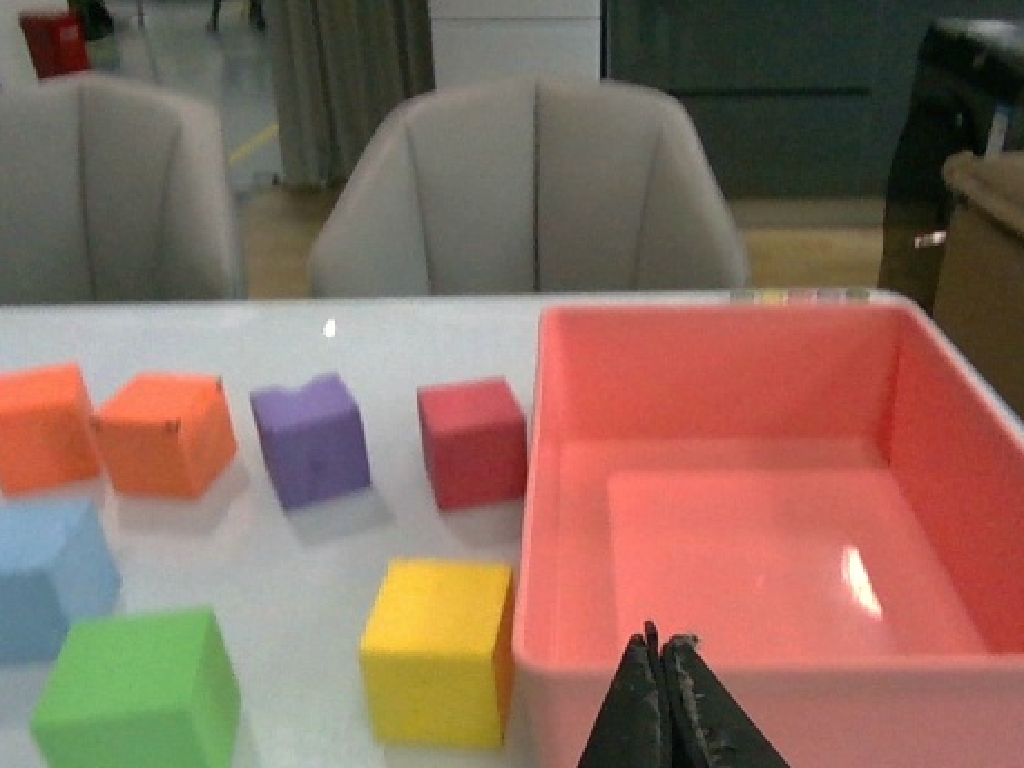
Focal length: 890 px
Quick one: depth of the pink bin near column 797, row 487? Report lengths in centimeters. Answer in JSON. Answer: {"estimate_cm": 58.3}
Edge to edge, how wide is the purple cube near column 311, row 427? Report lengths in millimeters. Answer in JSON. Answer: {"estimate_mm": 61}
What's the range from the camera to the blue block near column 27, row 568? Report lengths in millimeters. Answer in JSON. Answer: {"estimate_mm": 429}
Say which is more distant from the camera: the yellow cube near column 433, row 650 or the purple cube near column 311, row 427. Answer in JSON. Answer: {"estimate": "purple cube"}
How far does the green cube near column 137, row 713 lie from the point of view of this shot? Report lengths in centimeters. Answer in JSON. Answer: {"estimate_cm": 35.6}
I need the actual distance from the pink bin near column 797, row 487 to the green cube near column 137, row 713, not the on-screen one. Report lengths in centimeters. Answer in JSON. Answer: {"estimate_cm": 40.7}
